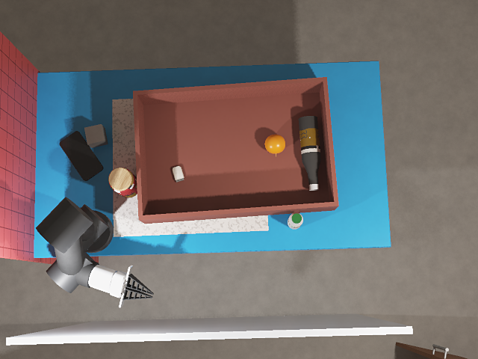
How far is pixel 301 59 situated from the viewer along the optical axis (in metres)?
3.156

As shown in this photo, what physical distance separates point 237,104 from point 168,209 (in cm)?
40.4

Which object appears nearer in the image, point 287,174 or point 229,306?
point 287,174

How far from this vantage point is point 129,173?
79.27 inches

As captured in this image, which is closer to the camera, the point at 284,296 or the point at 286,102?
the point at 286,102

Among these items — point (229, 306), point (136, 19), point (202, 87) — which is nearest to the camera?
point (202, 87)

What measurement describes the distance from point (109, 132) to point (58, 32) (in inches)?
48.38

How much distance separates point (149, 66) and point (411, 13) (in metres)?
1.252

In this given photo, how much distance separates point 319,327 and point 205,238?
1.451ft

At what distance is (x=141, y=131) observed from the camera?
2.121 m

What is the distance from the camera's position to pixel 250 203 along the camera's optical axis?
2140 mm

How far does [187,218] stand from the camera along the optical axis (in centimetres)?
207.9

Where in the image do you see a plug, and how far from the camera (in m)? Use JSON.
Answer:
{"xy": [178, 173], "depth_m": 2.152}

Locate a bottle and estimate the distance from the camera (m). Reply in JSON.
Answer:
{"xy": [295, 221], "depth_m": 2.010}

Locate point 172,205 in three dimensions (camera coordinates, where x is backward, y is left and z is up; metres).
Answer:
(-2.145, 0.210, -0.082)

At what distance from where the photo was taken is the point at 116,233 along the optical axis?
7.013ft

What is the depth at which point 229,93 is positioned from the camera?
7.001 ft

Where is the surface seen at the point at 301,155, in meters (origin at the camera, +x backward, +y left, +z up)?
(-2.162, -0.199, 0.078)

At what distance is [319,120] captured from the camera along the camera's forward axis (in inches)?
85.78
